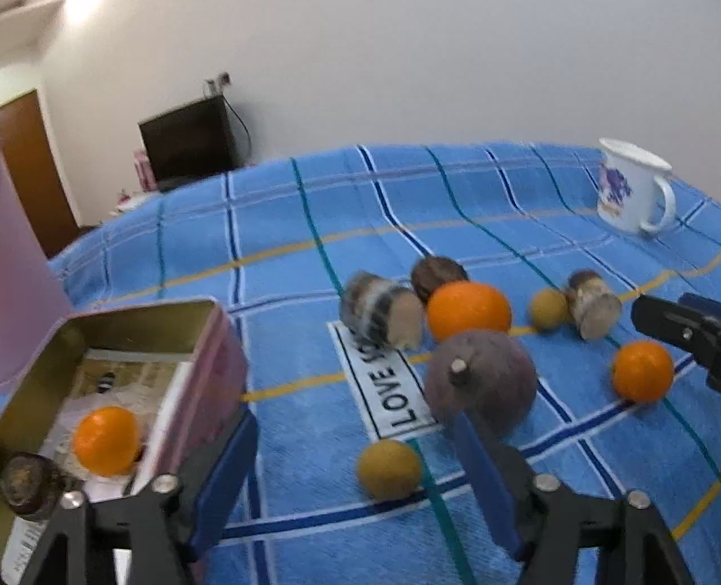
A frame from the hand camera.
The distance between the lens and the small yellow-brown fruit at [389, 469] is 0.121 m.
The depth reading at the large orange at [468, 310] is 0.169 m.
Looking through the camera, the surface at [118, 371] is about 0.195 m away.
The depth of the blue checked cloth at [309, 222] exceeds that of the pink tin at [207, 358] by 0.181 m.
